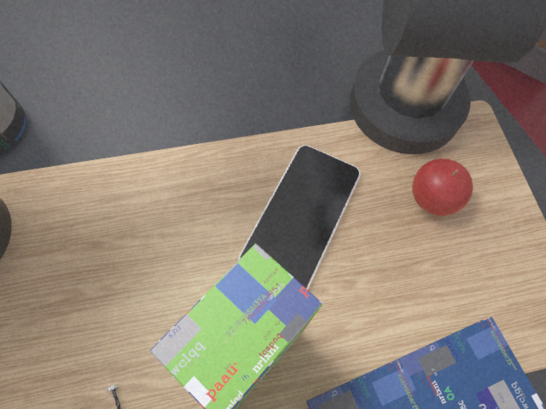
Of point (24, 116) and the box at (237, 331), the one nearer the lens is the box at (237, 331).
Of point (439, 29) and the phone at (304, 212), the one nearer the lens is point (439, 29).
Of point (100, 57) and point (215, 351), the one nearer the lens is point (215, 351).
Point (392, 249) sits 45 cm from the camera.
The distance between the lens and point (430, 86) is 43 cm.
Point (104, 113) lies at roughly 51 cm from the camera.
